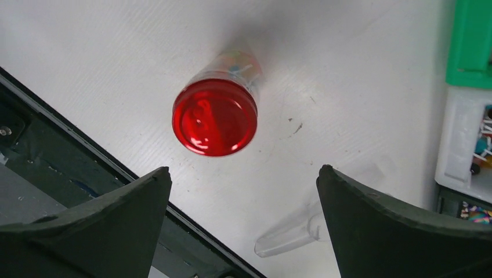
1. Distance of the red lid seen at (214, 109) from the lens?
17.5 cm
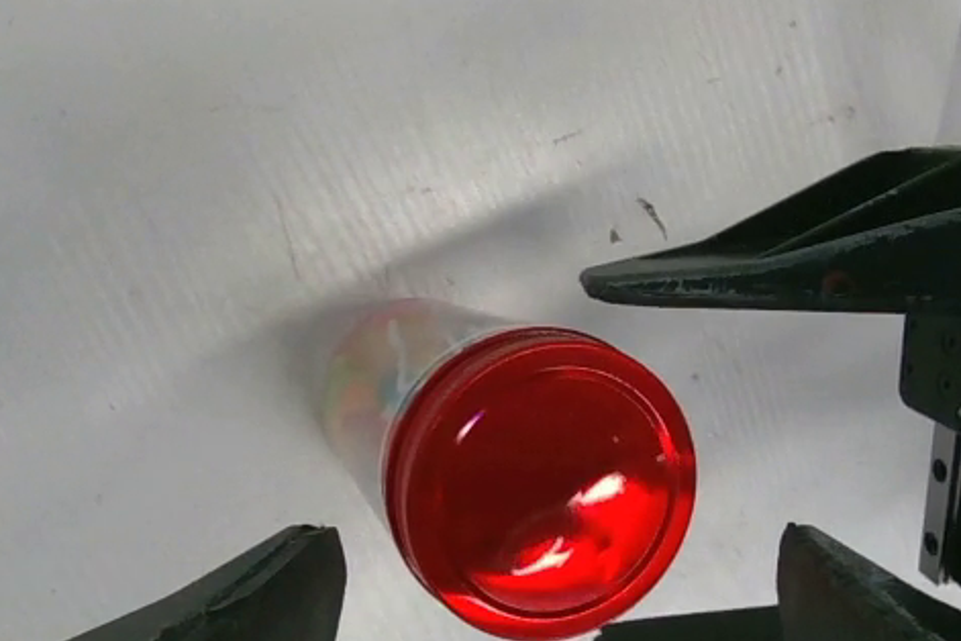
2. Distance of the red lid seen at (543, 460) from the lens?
17.0 cm
